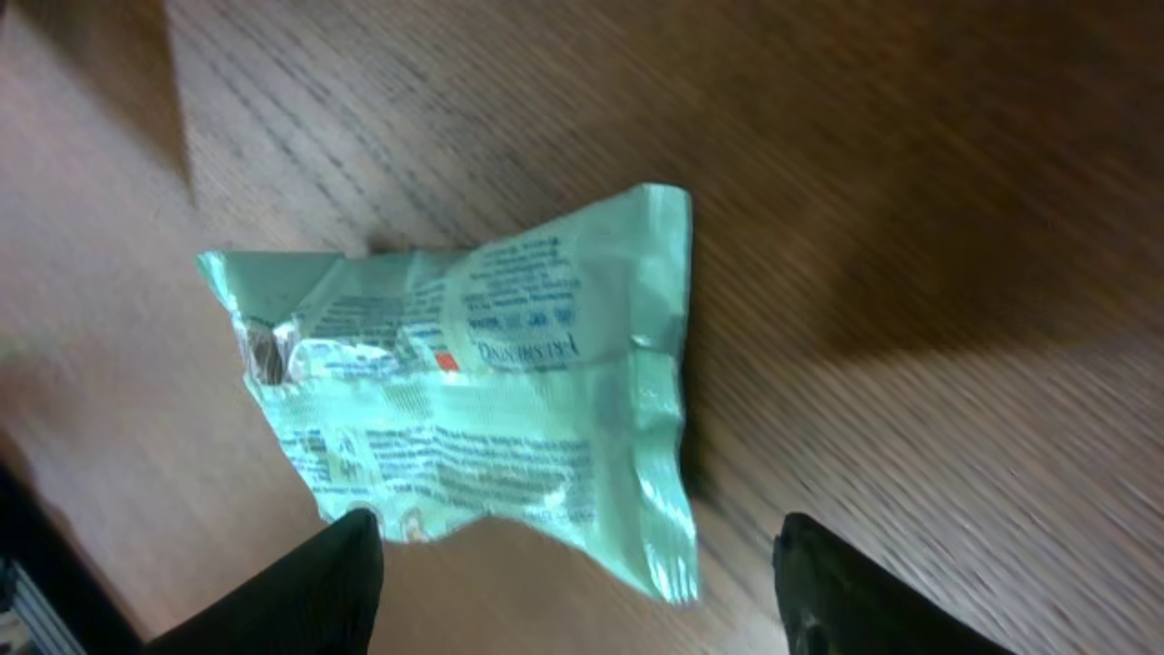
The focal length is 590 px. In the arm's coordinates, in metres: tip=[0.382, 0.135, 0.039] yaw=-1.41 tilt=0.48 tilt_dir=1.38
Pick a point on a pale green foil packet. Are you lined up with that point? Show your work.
Pale green foil packet: at (462, 375)
Spot straight below the gripper: (639, 462)
Offset right in the image ≈ -0.036 m
Offset up in the image ≈ 0.016 m
Image right, in the arm's axes = (cos(yaw), sin(yaw)) = (cos(-1.41), sin(-1.41)) = (0.160, -0.987)
Image up, in the arm's axes = (-sin(yaw), cos(yaw)) = (0.987, 0.160)
Move = offset right · image right + offset up · image up = -0.036 · (0.160, -0.987) + 0.016 · (0.987, 0.160) = (0.010, 0.038) m
Goal = tip + move = (0.382, 0.135) + (0.010, 0.038) = (0.392, 0.173) m
Length of the move = √(0.010² + 0.038²) = 0.039 m
Lined up (within 0.02 m)? 0.039 ≥ 0.02, so no
